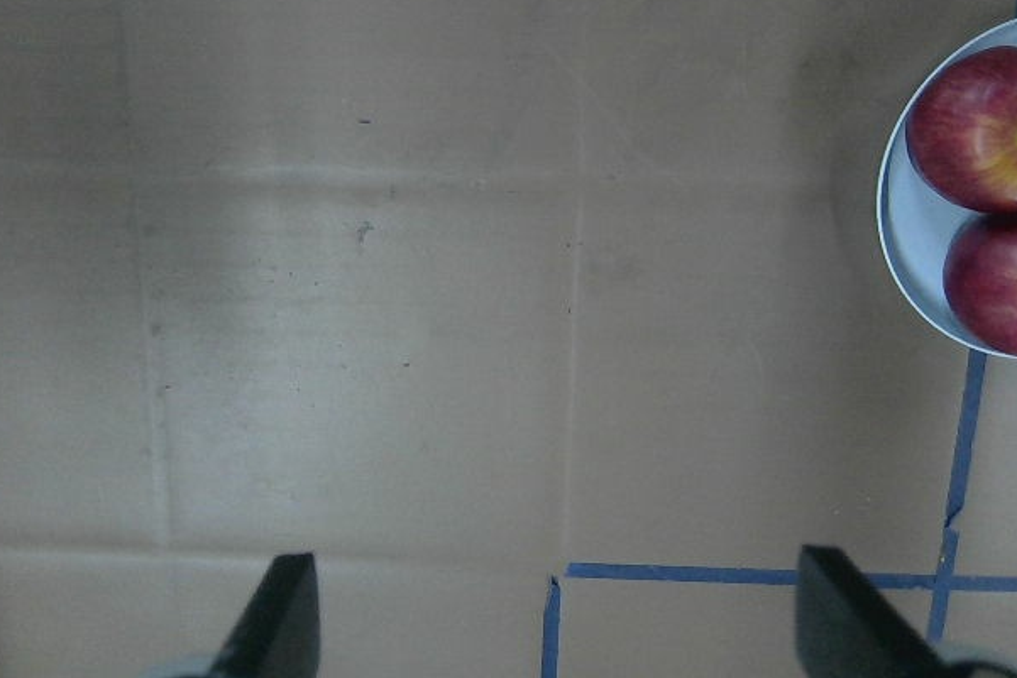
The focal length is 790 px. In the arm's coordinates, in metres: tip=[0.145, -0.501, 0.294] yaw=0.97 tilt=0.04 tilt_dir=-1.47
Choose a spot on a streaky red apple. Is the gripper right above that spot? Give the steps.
Streaky red apple: at (970, 120)
Going straight down, the gripper lands at: (536, 323)
Gap right in the picture ≈ 0.196 m
Gap up in the picture ≈ 0.103 m
Picture right, in the arm's axes = (cos(yaw), sin(yaw)) = (cos(0.97), sin(0.97)) = (0.565, 0.825)
Picture up, in the arm's axes = (-sin(yaw), cos(yaw)) = (-0.825, 0.565)
Move = gap right · picture right + gap up · picture up = 0.196 · (0.565, 0.825) + 0.103 · (-0.825, 0.565) = (0.026, 0.220) m
New position = tip + move = (0.145, -0.501) + (0.026, 0.220) = (0.171, -0.281) m
Distance to move = √(0.026² + 0.220²) = 0.222 m
Lined up (within 0.02 m)? 0.222 ≥ 0.02, so no
